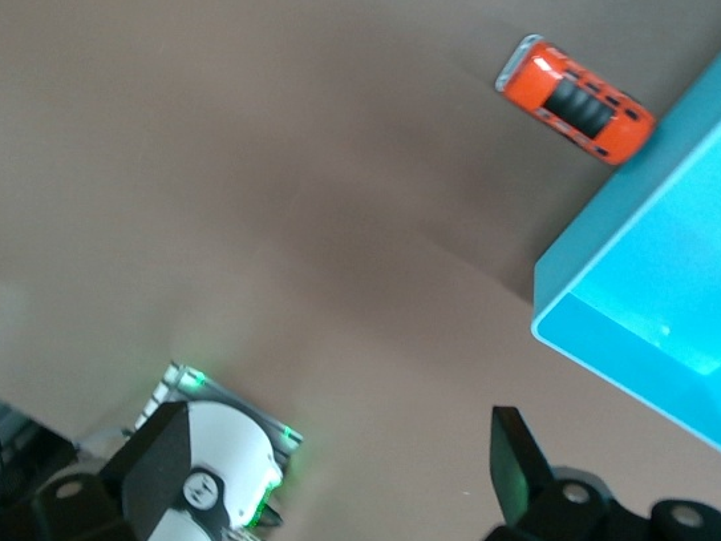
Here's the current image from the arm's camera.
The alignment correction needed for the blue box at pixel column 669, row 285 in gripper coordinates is 295 mm to the right and 31 mm down.
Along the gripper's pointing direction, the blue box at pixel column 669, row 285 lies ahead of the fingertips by 325 mm.
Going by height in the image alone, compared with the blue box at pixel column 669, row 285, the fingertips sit lower.
